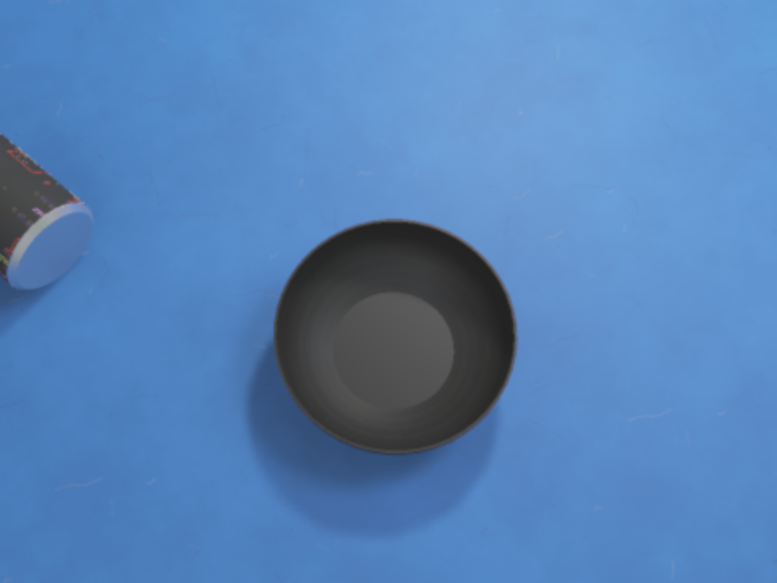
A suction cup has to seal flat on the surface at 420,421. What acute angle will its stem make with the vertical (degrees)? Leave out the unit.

31

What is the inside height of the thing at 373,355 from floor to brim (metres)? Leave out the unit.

0.045

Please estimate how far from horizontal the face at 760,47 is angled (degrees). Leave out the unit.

0

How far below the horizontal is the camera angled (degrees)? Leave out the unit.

71

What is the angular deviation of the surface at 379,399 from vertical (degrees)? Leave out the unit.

88

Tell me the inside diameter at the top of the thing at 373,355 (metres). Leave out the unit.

0.155

